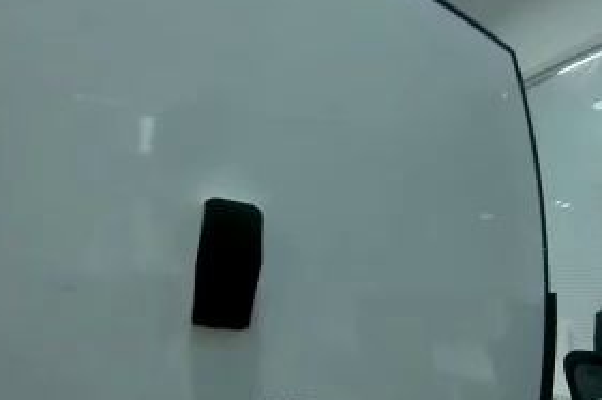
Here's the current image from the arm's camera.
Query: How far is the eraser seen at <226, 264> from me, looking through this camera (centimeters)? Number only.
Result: 26.4
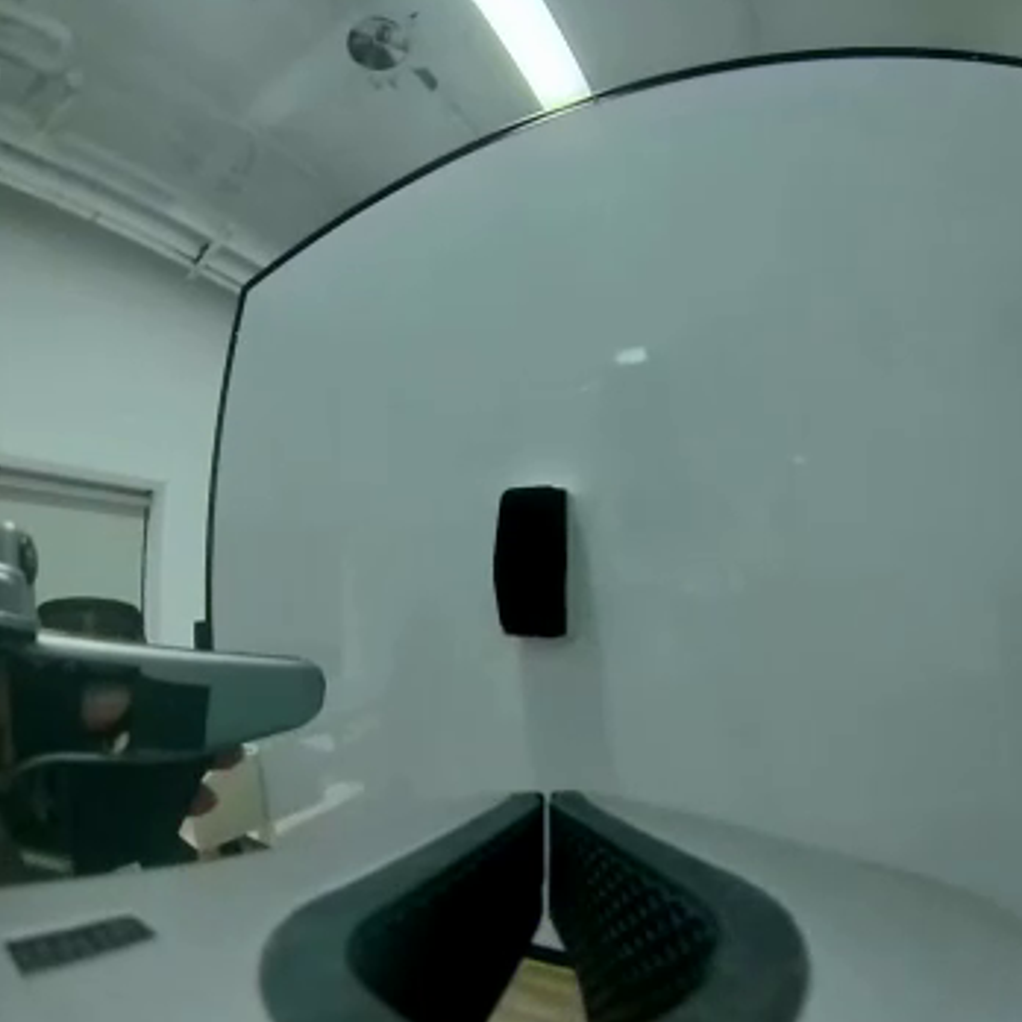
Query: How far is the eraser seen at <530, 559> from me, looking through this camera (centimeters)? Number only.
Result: 31.7
